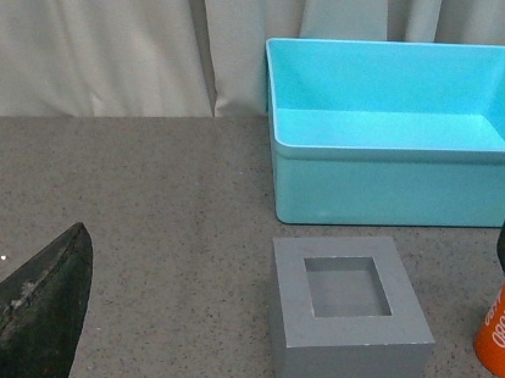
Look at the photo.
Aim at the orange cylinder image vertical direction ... down
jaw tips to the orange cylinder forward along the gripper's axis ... 147 millimetres
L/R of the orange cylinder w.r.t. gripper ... right
